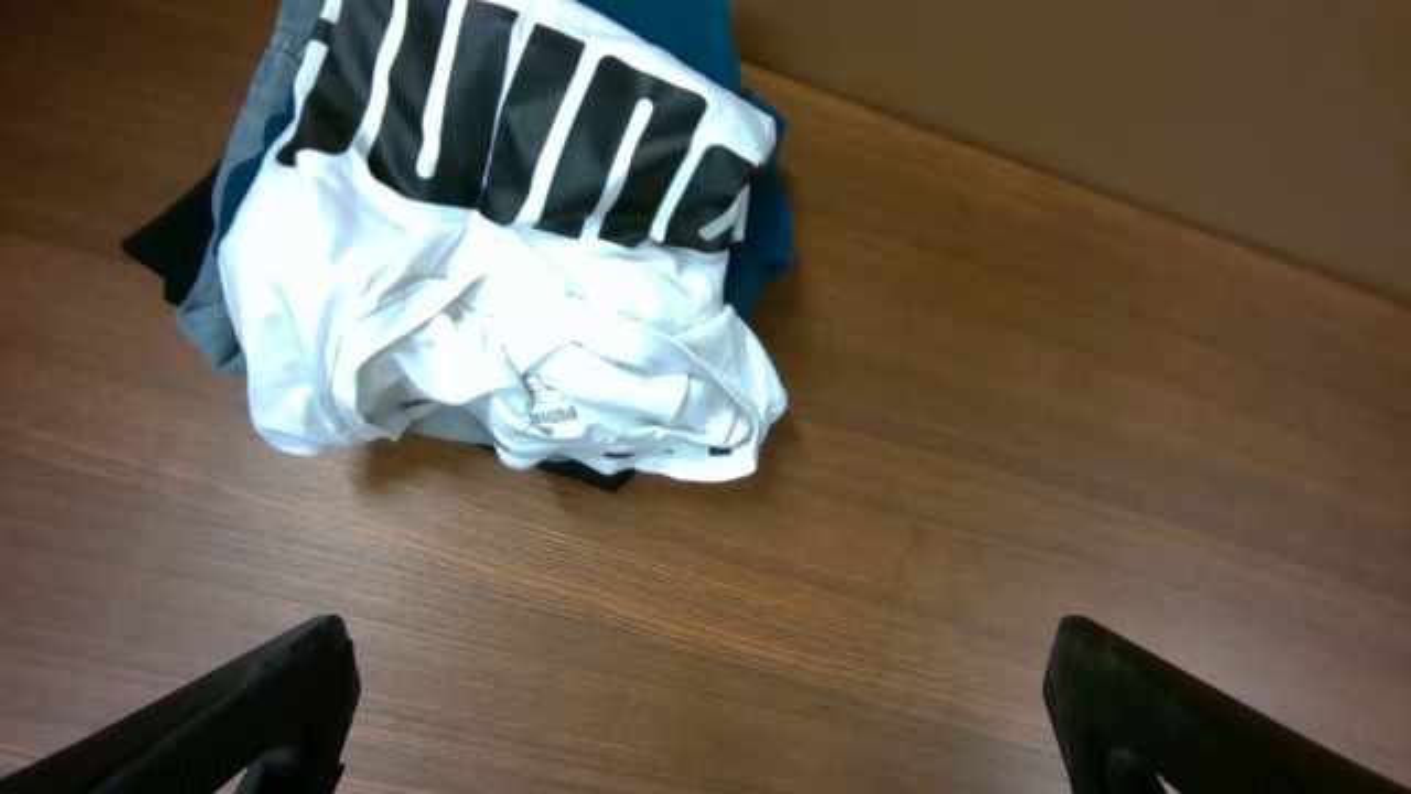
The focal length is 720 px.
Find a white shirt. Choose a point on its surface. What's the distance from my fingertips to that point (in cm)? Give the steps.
Where the fingertips would meet: at (699, 652), depth ≈ 9.5 cm
White shirt: at (508, 331), depth ≈ 29.9 cm
Forward = object depth - fingertip depth = 29.9 - 9.5 = 20.4 cm
Right of the fingertips ≈ -8.2 cm
Down from the fingertips ≈ -6.2 cm
Total distance = √(forward² + right² + down²) = √(20.4² + (-8.2)² + (-6.2)²) = 22.8 cm
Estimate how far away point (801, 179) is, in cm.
47.7
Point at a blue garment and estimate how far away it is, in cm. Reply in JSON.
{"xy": [757, 221], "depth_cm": 36.3}
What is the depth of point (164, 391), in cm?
36.8
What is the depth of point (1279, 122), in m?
0.429
